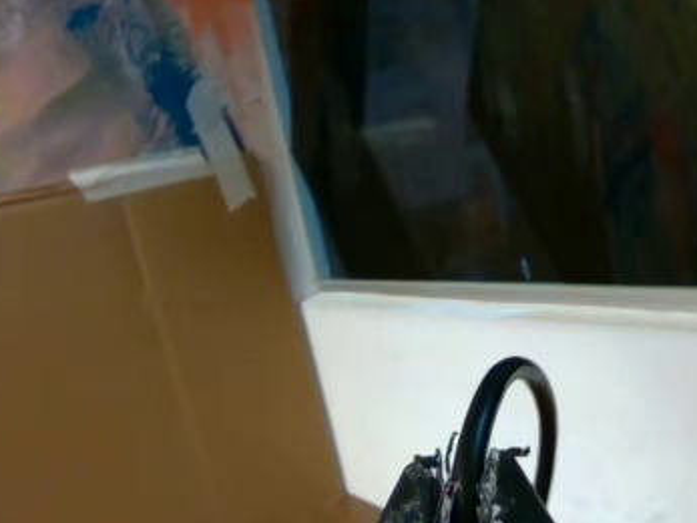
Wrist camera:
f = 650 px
Is the point at x=587, y=37 further away from the camera than the point at x=324, y=415?
A) No
B) Yes
Answer: A)
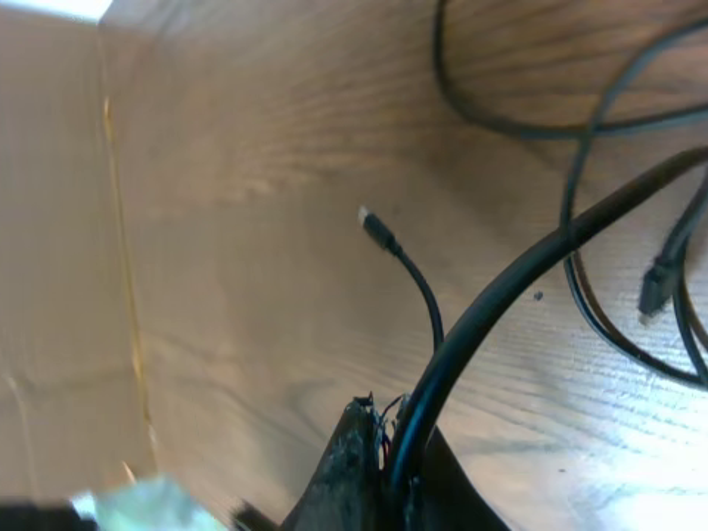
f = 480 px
Is the point at x=210, y=221 further away from the camera than the point at x=278, y=211?
A) No
B) Yes
Answer: B)
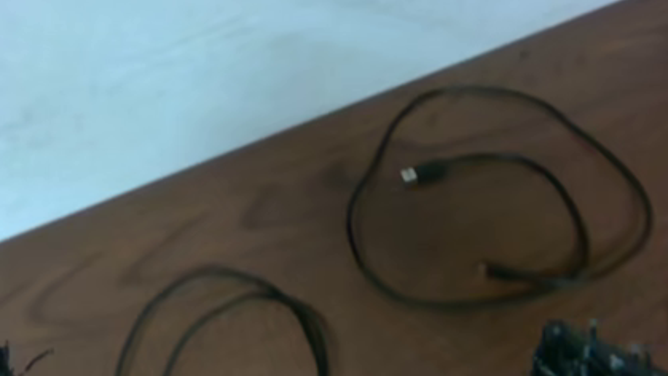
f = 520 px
Is the point at x=302, y=341 further away from the camera than the point at x=550, y=370?
A) Yes
B) No
Answer: A)
